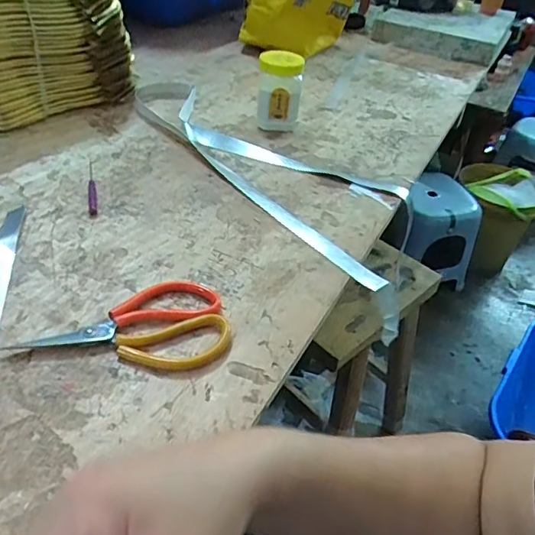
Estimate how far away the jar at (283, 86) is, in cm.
79.9
